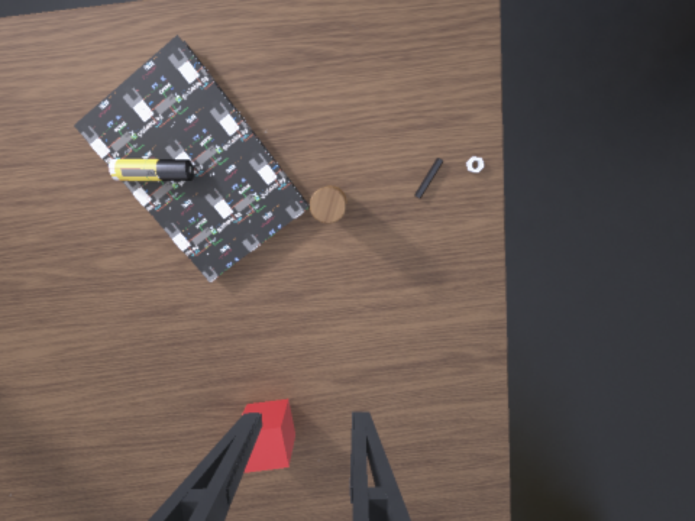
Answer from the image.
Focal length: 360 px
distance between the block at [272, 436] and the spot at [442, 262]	24.1 cm
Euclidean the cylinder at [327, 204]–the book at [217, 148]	12.1 cm
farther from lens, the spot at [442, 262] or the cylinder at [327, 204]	the spot at [442, 262]
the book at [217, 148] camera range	32.3 cm
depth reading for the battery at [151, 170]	31.0 cm
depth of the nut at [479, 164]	33.3 cm
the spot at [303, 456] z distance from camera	41.2 cm
